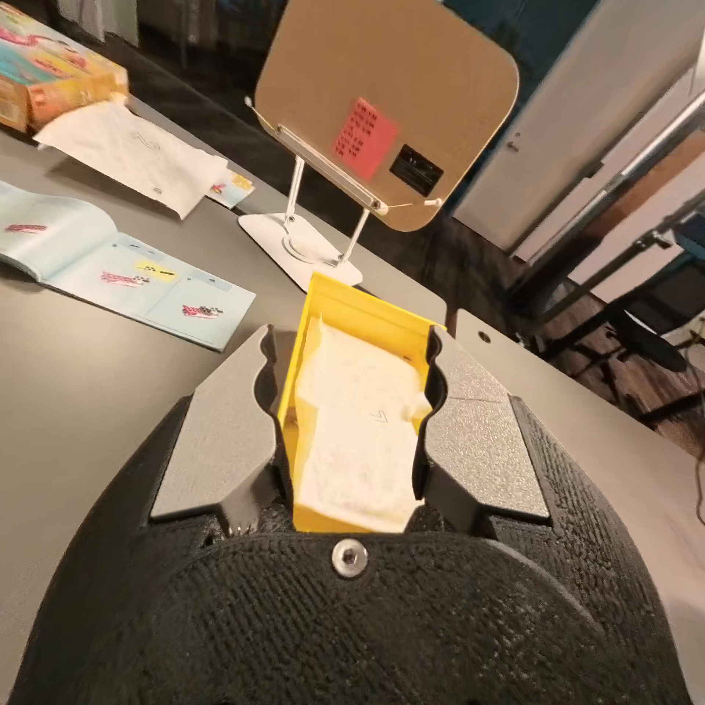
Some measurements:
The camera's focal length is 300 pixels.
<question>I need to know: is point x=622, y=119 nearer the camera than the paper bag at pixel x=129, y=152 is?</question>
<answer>nope</answer>
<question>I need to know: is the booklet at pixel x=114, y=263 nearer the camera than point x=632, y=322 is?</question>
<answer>yep</answer>
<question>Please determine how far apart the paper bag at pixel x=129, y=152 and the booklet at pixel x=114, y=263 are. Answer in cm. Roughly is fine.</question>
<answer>Approximately 23 cm.</answer>
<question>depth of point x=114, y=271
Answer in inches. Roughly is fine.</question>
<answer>Its depth is about 14 in.</answer>
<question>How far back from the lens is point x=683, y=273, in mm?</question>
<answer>Roughly 1898 mm from the viewpoint.</answer>
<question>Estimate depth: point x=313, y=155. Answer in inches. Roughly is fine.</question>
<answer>The camera is 18 in from point x=313, y=155.</answer>
